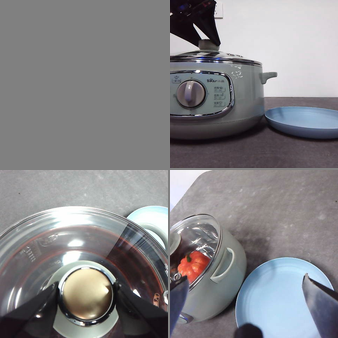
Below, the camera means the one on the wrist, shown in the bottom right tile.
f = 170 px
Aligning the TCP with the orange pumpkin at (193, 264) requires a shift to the left.
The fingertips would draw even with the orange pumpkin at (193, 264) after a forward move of 24.4 centimeters.
